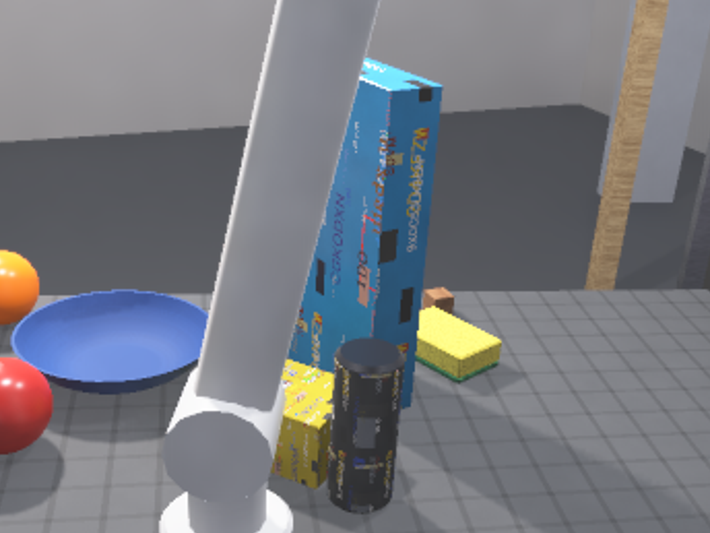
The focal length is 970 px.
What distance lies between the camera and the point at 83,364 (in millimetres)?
946

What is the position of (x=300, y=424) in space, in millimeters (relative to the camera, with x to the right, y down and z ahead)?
(-44, 126, 773)

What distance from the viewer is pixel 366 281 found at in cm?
84.5

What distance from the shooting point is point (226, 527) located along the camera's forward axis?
0.666m

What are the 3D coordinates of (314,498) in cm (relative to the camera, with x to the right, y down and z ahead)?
(-3.2, 18.7, 77.8)

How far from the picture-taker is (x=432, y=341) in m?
0.975

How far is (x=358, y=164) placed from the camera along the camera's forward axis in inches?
32.39

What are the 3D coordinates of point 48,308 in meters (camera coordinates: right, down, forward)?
(-0.303, 0.042, 0.977)

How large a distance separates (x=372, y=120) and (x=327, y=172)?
0.756 feet

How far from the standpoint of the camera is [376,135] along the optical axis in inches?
31.23

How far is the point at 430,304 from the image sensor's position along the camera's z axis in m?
1.093

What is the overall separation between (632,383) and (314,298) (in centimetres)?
34.0

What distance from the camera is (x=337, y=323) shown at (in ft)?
2.945

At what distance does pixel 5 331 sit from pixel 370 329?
1.314 feet

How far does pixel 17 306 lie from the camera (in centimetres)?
99.2
